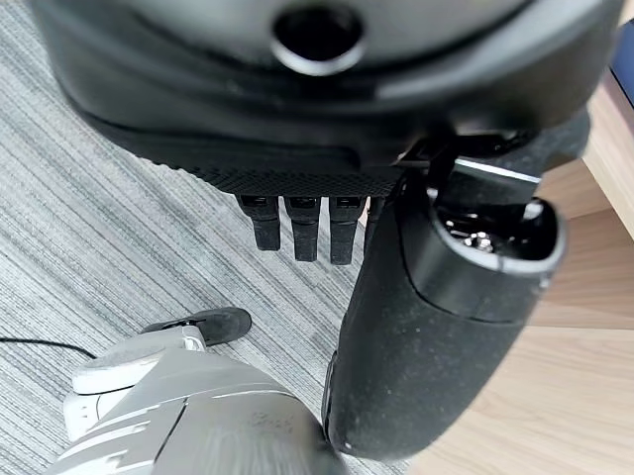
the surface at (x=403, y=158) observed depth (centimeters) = 6
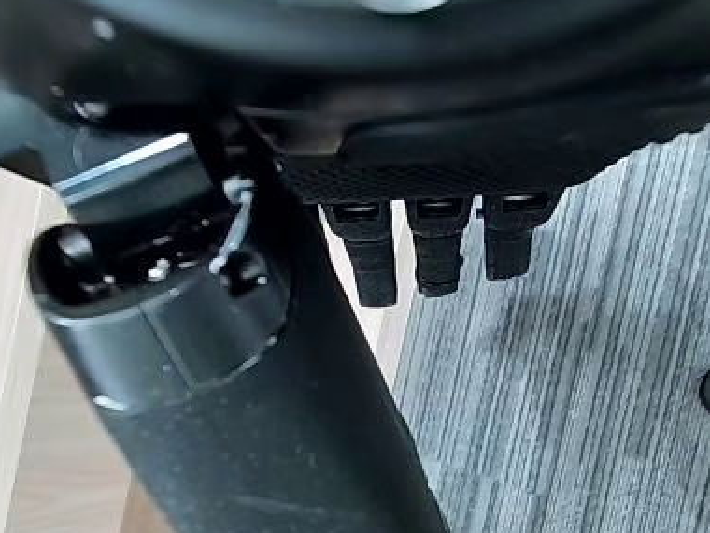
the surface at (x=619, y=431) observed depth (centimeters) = 56
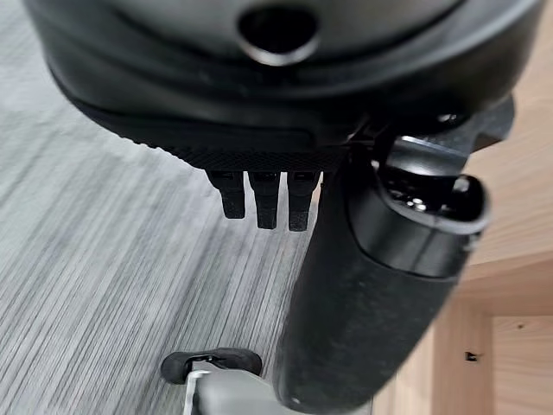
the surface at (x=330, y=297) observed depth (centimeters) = 6
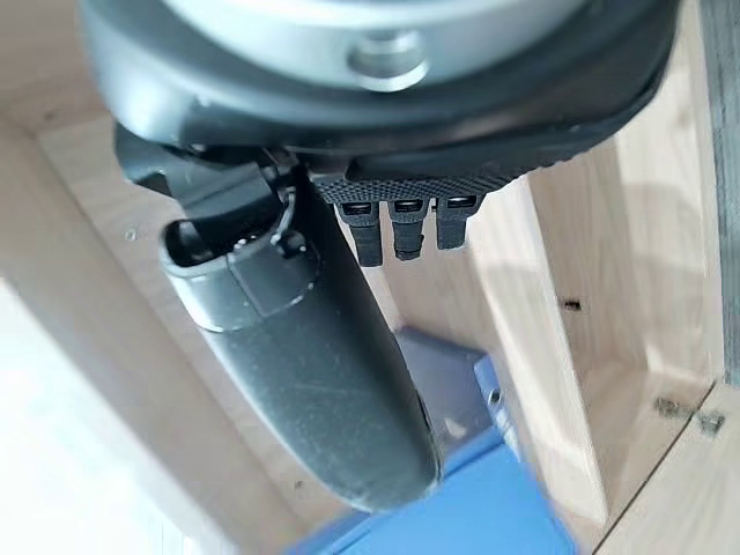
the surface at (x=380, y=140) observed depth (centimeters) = 6
